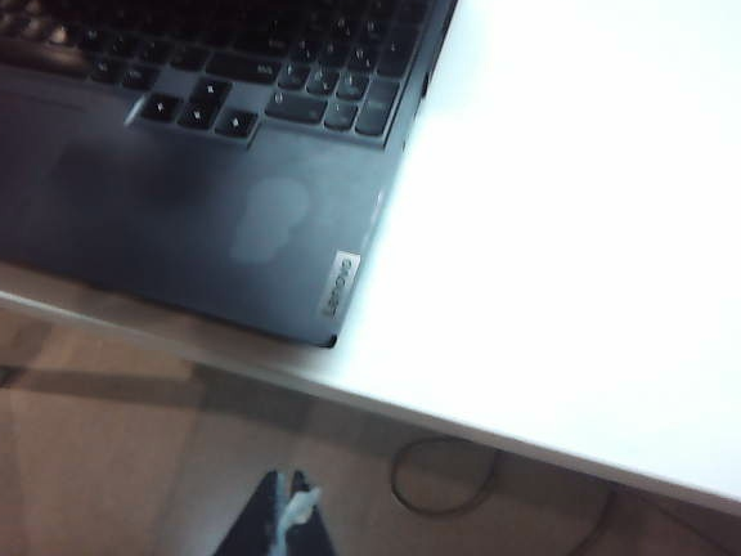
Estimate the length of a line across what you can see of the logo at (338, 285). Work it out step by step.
Real size ≈ 2.9 cm
Endpoints: (328, 317), (349, 252)
Size in pixels = √((349 − 328)² + (317 − 252)²) = 68 px
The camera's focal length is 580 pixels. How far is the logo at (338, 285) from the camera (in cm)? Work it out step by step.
Depth = focal length × real size ÷ size in pixels = 580 × 2.9 ÷ 68 = 24.7 cm
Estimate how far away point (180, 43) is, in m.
0.32
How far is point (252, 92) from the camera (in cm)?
29.6
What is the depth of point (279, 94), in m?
0.29
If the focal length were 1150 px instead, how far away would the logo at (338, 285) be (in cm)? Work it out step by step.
Depth = focal length × real size ÷ size in pixels = 1150 × 2.9 ÷ 68 = 49.0 cm
